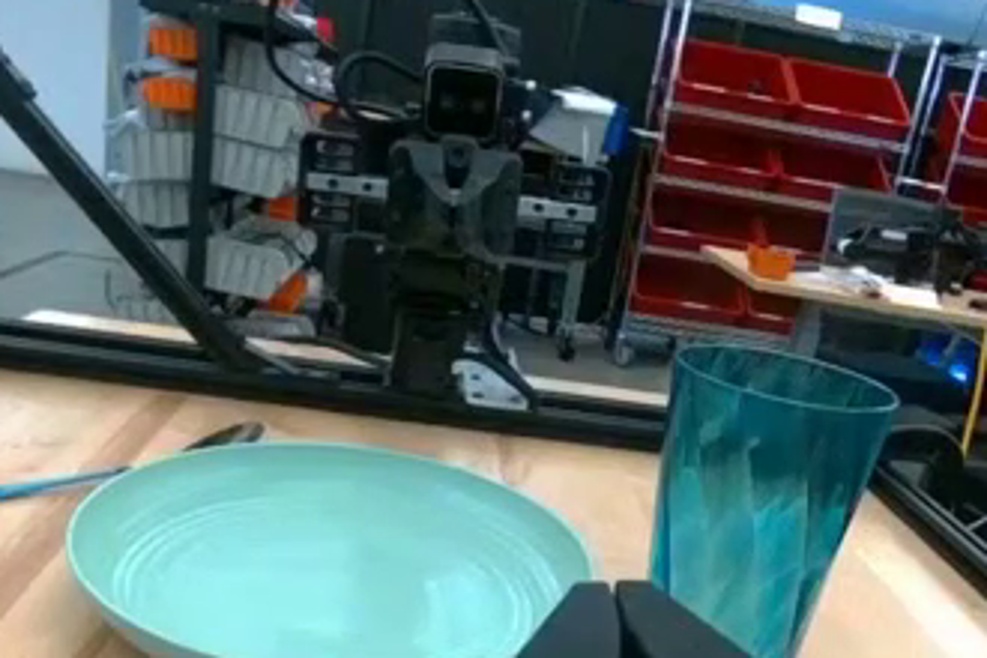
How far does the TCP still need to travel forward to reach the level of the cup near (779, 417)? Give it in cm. Approximately 23.0 cm.
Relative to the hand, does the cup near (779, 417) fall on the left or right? Right.
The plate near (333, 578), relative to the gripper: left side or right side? Left.
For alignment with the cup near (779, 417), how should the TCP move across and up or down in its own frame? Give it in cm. Right by 8.3 cm / down by 5.4 cm.
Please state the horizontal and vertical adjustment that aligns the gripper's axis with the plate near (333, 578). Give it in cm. Left by 10.2 cm / down by 17.5 cm.
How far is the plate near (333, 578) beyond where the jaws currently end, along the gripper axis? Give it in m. Approximately 0.336 m.
